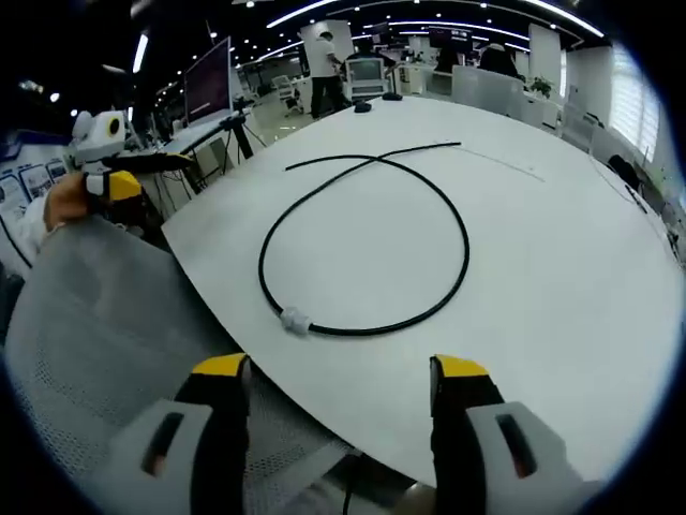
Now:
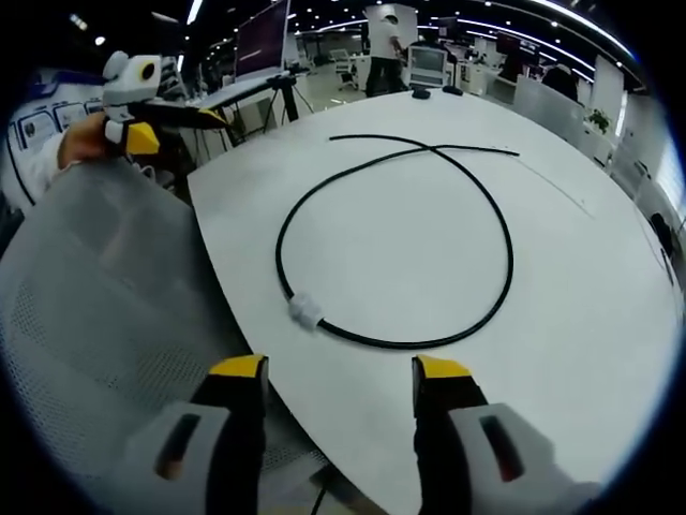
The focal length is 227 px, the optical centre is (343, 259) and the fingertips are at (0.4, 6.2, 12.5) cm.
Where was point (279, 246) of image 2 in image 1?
[261, 270]
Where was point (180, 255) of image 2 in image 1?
[171, 301]
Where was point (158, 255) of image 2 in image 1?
[151, 303]
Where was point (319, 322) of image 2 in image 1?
[309, 326]
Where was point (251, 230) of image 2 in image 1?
[232, 263]
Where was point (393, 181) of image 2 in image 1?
[350, 196]
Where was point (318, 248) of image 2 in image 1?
[296, 266]
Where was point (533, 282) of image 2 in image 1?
[489, 257]
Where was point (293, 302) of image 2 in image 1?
[283, 315]
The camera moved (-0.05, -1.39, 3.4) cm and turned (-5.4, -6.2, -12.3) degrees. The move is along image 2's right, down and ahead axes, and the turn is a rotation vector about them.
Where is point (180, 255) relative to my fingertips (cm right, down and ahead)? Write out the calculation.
Same point in image 1: (171, 301)
Lens distortion: too large to triangulate
Depth by eye ≈ 25.1 cm
Right of the camera ≈ -22.2 cm
Down from the camera ≈ -0.4 cm
Offset = (right, down, depth) - fingertips = (-22.2, -0.4, 25.1) - (0.4, 6.2, 12.5) = (-22.6, -6.6, 12.6) cm
Between the fingers? no
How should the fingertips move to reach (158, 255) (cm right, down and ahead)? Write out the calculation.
Same point in image 1: (151, 303)
Lens distortion: too large to triangulate
Depth by eye ≈ 21.1 cm
Right of the camera ≈ -23.0 cm
Down from the camera ≈ -0.4 cm
Offset = (right, down, depth) - fingertips = (-23.0, -0.4, 21.1) - (0.4, 6.2, 12.5) = (-23.4, -6.6, 8.6) cm
Between the fingers? no
